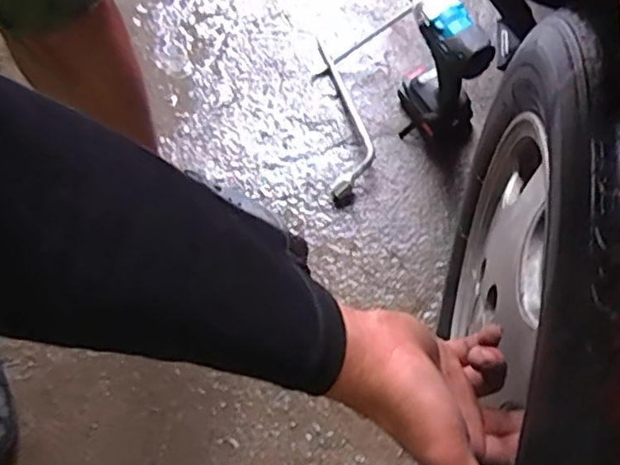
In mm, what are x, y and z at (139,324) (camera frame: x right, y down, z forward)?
(-77, 42, 305)

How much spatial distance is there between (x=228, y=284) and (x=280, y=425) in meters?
0.561

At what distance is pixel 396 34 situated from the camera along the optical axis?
1033 mm

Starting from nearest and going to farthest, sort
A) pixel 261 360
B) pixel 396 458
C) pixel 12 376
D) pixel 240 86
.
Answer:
pixel 261 360 → pixel 396 458 → pixel 12 376 → pixel 240 86

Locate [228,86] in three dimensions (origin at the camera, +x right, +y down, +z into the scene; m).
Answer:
(-0.131, -0.242, 1.030)

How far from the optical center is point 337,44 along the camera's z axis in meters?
1.035

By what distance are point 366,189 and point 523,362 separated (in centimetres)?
54.3

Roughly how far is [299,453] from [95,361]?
0.299m

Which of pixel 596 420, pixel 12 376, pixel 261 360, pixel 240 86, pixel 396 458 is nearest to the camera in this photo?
pixel 596 420

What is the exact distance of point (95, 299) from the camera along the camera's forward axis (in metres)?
0.288

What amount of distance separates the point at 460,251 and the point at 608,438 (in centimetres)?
48.6

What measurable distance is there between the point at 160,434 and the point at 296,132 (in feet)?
1.528

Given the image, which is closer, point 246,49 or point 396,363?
point 396,363

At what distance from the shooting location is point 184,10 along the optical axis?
3.585ft

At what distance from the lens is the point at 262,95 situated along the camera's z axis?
101.5 centimetres

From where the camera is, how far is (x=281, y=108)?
99.9 centimetres

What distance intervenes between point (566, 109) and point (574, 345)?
14.4cm

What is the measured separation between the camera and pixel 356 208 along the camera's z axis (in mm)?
927

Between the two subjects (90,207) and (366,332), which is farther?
(366,332)

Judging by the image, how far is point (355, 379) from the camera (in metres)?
0.339

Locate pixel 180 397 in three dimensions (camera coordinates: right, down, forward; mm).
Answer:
(-162, 212, 852)

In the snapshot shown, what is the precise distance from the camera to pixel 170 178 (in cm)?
31.0

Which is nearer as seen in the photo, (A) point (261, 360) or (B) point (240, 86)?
(A) point (261, 360)
